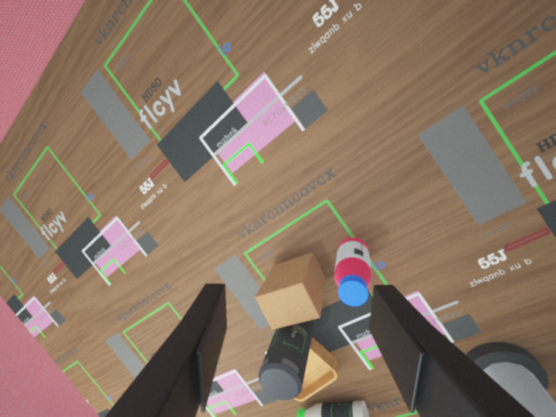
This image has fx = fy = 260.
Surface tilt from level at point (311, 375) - 0°
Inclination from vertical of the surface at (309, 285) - 0°
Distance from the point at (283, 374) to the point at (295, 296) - 8.5 cm
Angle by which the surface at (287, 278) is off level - 90°
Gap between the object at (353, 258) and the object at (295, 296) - 3.4 cm
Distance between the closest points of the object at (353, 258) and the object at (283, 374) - 9.0 cm
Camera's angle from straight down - 22°
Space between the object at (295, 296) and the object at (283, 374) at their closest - 1.2 cm
